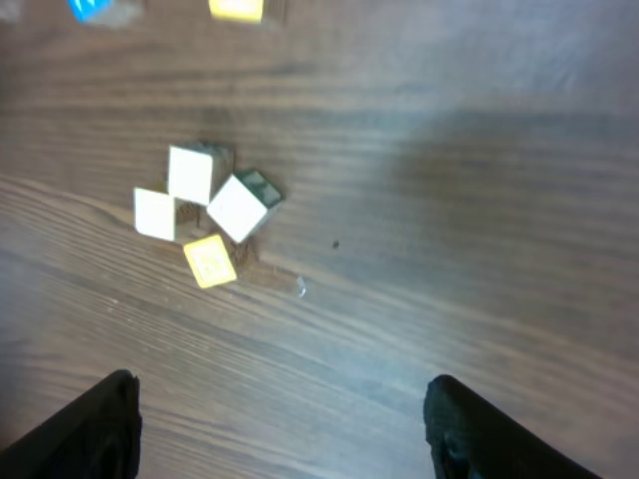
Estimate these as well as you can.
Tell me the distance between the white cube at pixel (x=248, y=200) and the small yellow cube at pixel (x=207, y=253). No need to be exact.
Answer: 48 mm
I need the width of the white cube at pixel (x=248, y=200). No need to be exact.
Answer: 40 mm
